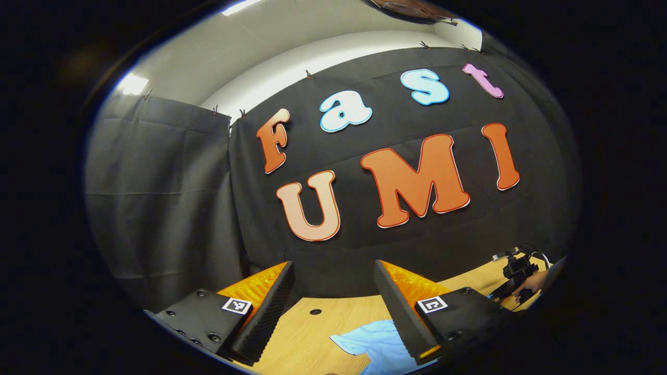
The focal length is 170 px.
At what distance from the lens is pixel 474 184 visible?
18.37 inches

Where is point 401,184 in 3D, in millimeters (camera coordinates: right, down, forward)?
(247, -21, 575)

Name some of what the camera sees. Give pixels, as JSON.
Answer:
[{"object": "bright ceiling light", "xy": [131, 84]}, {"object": "plain white wall", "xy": [292, 58]}]

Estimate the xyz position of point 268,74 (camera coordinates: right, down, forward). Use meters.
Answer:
(-0.594, -1.194, 1.085)

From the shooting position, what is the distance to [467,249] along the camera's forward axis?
1.583ft

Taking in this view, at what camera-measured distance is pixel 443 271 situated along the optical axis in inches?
20.53

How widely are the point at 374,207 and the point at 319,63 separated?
46.08 inches

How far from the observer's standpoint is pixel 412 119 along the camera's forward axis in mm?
570

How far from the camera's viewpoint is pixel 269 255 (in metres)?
0.832

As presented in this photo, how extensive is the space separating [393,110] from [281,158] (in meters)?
0.618

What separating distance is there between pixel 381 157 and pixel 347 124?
0.239 metres

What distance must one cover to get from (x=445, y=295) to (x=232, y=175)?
1337 mm

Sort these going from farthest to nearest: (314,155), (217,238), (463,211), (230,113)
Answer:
(230,113) > (217,238) > (314,155) > (463,211)

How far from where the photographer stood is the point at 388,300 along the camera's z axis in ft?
0.316

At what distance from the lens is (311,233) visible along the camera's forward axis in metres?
0.711

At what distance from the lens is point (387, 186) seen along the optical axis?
0.593 metres

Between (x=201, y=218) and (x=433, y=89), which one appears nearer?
(x=433, y=89)

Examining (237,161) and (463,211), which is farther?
(237,161)
